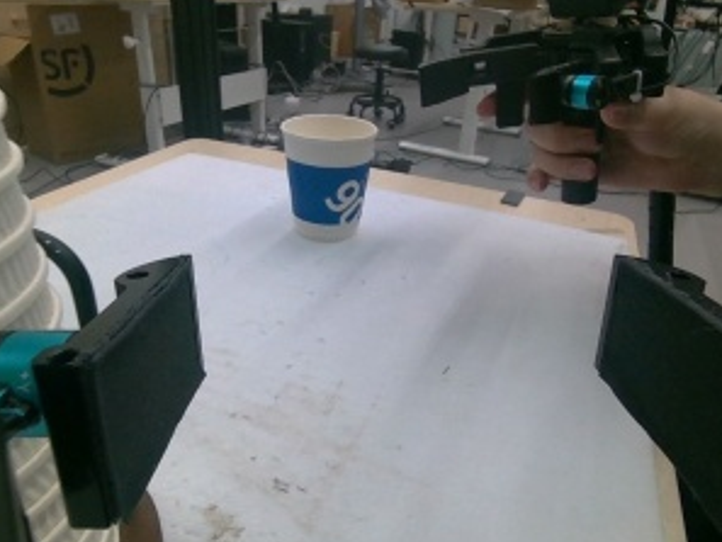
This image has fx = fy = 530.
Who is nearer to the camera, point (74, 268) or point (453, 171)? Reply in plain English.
Looking at point (74, 268) and point (453, 171), what sits nearer the lens is point (74, 268).
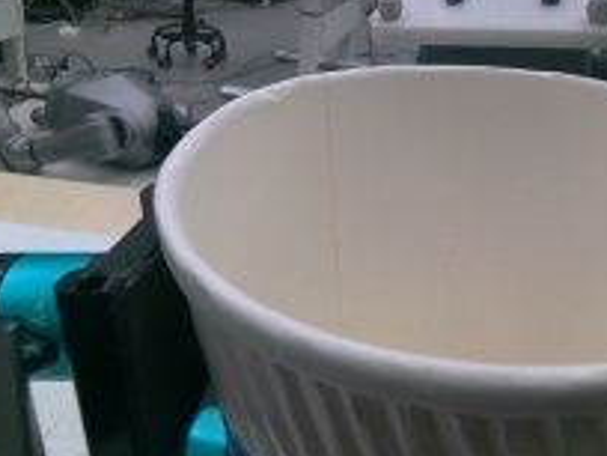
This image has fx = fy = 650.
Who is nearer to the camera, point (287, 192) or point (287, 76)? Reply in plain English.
Looking at point (287, 192) and point (287, 76), what sits nearer the lens is point (287, 192).
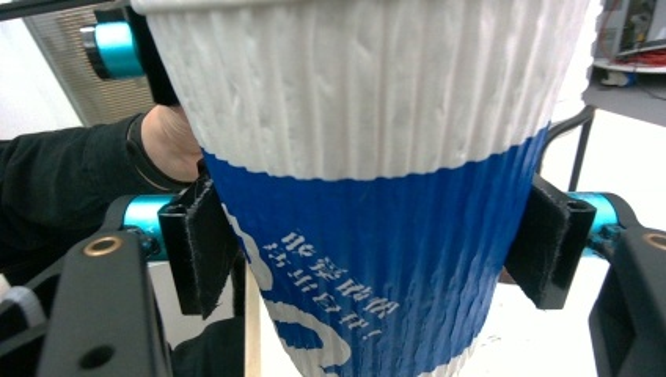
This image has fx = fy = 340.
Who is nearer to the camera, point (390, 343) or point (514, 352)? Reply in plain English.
Looking at point (390, 343) and point (514, 352), what sits nearer the lens is point (390, 343).
